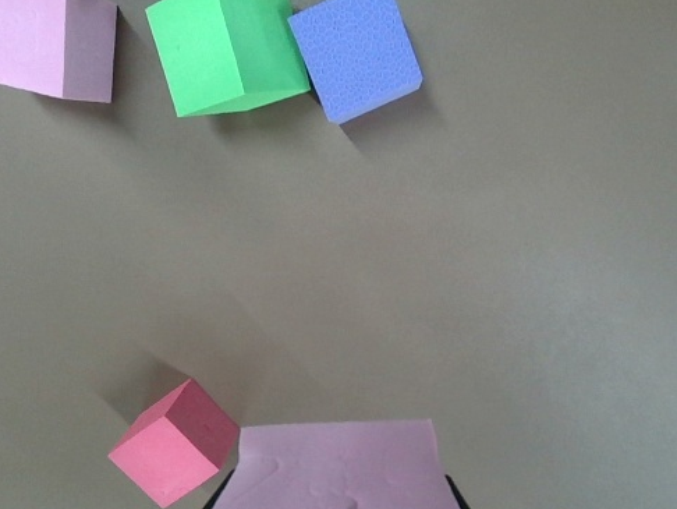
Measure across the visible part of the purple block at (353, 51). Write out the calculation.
Physical span ≈ 6.1 cm
Edges: (307, 73), (406, 28)
Span in pixels = √((406 - 307)² + (73 - 28)²) = 109 px
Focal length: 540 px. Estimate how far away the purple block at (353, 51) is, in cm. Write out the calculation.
Depth = focal length × physical span / span in pixels = 540 × 6.1 / 109 = 30.2 cm
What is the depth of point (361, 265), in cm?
40.7
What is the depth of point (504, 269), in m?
0.41
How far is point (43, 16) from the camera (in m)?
0.30
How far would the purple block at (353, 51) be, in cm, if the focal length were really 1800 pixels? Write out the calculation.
Depth = focal length × physical span / span in pixels = 1800 × 6.1 / 109 = 100.7 cm
